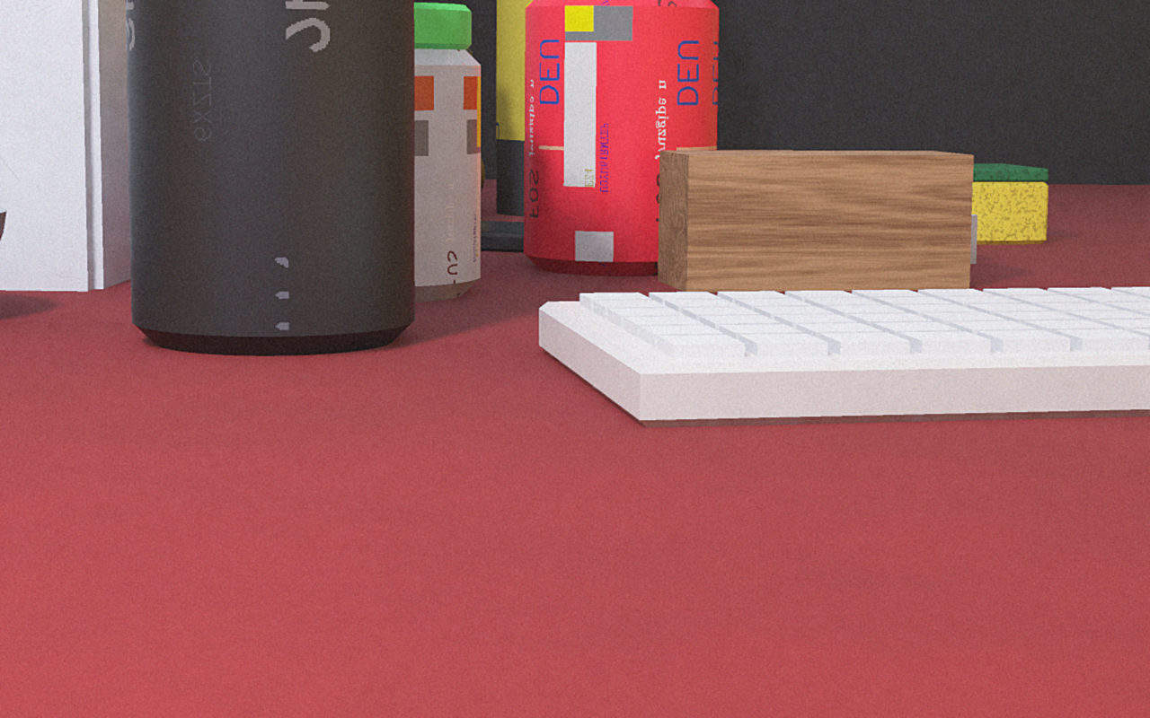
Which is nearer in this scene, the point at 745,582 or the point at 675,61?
the point at 745,582

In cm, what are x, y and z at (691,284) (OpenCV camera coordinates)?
(4.0, -2.6, 75.6)

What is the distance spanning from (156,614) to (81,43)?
18.31 inches

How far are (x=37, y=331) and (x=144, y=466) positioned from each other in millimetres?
226

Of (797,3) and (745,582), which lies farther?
(797,3)

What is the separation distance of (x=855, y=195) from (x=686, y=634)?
484 mm

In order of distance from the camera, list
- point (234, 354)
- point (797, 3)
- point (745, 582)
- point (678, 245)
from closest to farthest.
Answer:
point (745, 582) < point (234, 354) < point (678, 245) < point (797, 3)

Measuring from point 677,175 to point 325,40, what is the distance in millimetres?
223

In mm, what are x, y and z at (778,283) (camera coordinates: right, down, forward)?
(71, -27, 762)

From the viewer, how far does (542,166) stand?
2.684 ft

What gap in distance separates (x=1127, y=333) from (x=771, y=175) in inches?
10.52

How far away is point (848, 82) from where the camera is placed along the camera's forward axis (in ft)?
4.989

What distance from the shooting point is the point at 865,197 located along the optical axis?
2.508 ft

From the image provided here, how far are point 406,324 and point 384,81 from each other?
0.068 m

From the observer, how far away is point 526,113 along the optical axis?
2.718ft

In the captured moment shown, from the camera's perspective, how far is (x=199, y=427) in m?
0.464

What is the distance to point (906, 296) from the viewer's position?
0.584m

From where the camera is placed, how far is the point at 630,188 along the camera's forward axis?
0.804 metres

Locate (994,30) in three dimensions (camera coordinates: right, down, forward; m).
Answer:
(0.292, -0.229, 1.516)

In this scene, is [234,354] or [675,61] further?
[675,61]

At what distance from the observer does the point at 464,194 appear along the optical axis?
72.2 cm

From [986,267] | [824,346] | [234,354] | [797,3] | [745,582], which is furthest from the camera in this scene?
[797,3]

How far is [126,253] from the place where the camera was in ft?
2.571
